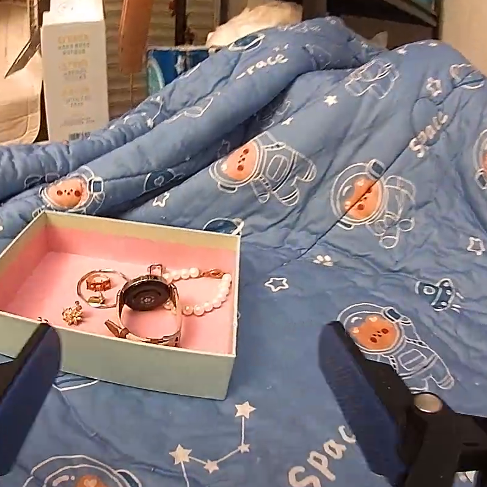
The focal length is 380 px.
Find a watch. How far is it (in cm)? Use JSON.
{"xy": [146, 292], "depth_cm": 30.5}
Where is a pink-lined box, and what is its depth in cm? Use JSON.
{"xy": [30, 281], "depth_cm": 33.9}
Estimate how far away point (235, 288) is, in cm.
28.2
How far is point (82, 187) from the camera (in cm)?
41.2
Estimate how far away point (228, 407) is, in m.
0.23
